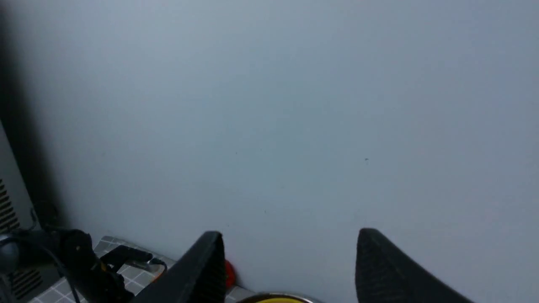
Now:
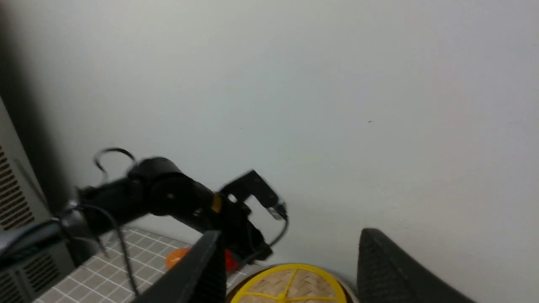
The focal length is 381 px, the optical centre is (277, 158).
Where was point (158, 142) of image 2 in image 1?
[148, 155]
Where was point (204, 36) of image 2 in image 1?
[204, 57]
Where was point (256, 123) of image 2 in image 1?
[250, 148]
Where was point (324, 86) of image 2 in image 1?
[322, 120]
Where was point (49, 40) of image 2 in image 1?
[45, 43]
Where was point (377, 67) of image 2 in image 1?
[377, 108]
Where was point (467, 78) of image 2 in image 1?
[468, 129]
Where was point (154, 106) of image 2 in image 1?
[147, 120]
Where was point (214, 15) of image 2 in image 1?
[216, 38]
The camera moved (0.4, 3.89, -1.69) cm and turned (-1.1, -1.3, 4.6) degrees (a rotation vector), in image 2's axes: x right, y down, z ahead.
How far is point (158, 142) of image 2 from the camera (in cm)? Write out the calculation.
Match in image 1: (148, 155)
Lens distortion: small
Without the rotation = (148, 155) rotated by (1.1, 1.3, -4.6) degrees = (157, 158)
Parallax in y = 158 − 142 = 16 px
Pixels from centre = 158 − 158 = 0 px
Depth = (focal length × move down − pixels from centre × move ahead) / parallax = (381 × 3.89 − 0 × (-1.69)) / 16 = (1482.09 − 0) / 16 = 1482.09 / 16 = 92.6 cm
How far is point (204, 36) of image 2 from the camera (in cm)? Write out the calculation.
Match in image 1: (204, 57)
Lens distortion: small
Without the rotation = (204, 57) rotated by (1.1, 1.3, -4.6) degrees = (204, 55)
Parallax in y = 55 − 36 = 19 px
Pixels from centre = 55 − 158 = -103 px
Depth = (focal length × move down − pixels from centre × move ahead) / parallax = (381 × 3.89 − (-103) × (-1.69)) / 19 = (1482.09 − 174.07) / 19 = 1308.02 / 19 = 68.8 cm
